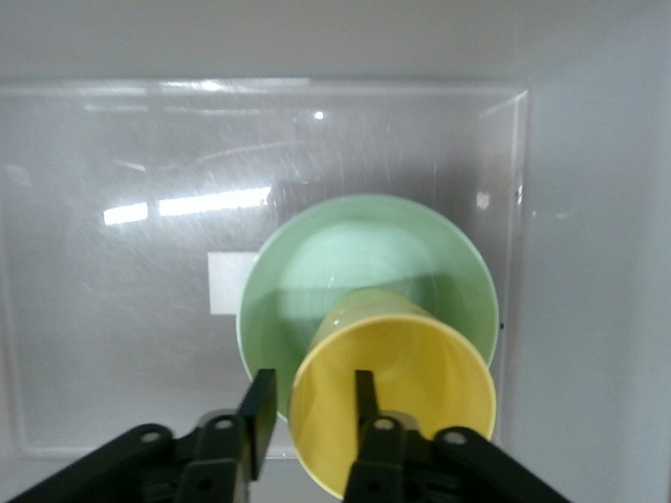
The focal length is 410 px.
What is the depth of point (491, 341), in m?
0.191
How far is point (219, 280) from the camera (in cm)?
23.4
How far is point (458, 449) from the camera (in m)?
0.104
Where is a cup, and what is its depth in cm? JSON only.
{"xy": [409, 367], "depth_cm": 22.3}
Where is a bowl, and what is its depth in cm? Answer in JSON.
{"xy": [356, 262], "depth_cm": 23.2}
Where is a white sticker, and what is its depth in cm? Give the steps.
Location: (225, 283)
Edges: (232, 252), (232, 315)
Span in the image = 315 - 252 = 63 px
Physical span: about 3.8 cm
Depth = focal length * physical span / span in the image = 410 * 3.8 / 63 = 24.7 cm
